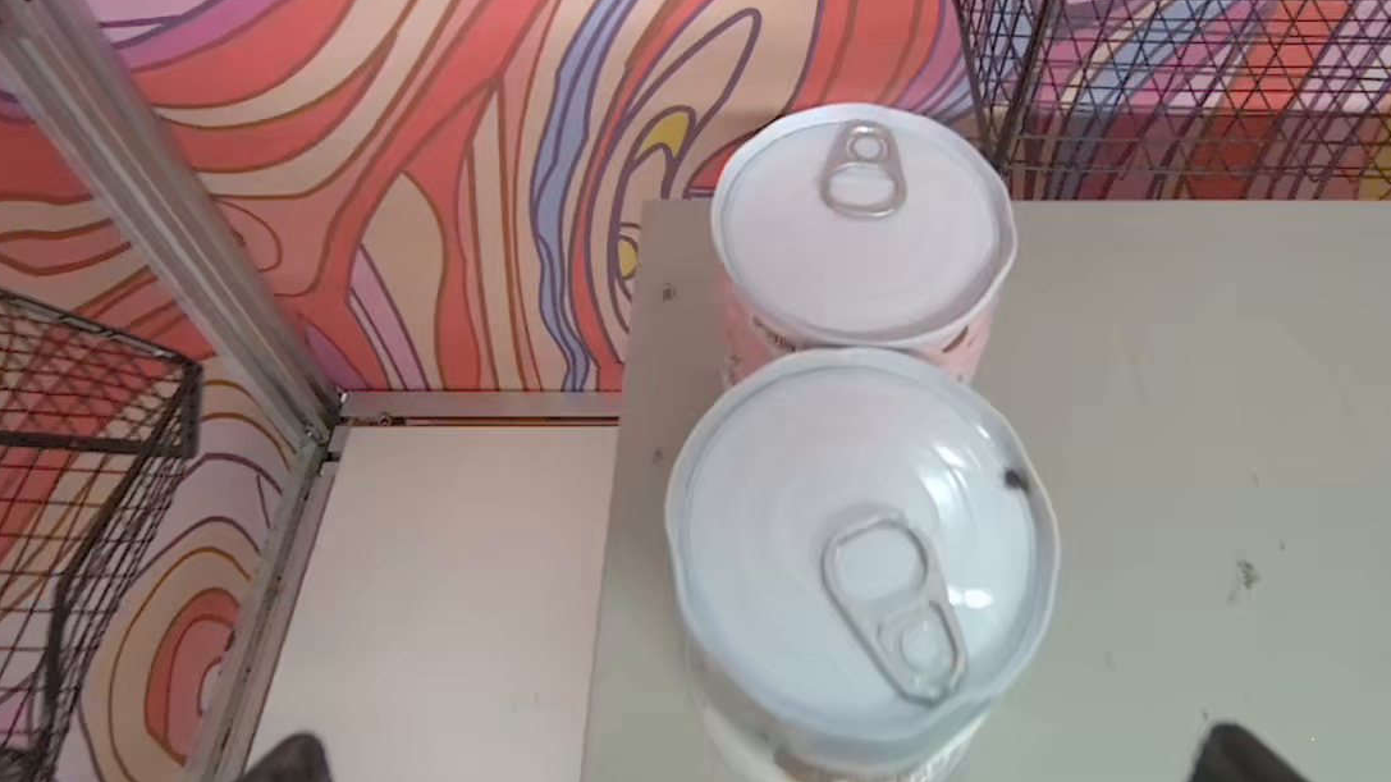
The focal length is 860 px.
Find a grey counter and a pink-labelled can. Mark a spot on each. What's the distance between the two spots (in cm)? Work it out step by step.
Grey counter: at (1380, 542), depth ≈ 23.0 cm
Pink-labelled can: at (858, 238), depth ≈ 21.1 cm
Offset in the image plane ≈ 16.0 cm
Depth offset = 23.0 − 21.1 = 1.9 cm
Total distance = √(offset in the image plane² + depth offset²) = √(16.0² + 1.9²) = 16.1 cm
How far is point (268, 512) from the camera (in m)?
0.659
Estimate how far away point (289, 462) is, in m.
0.686
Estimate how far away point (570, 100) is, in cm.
49.8
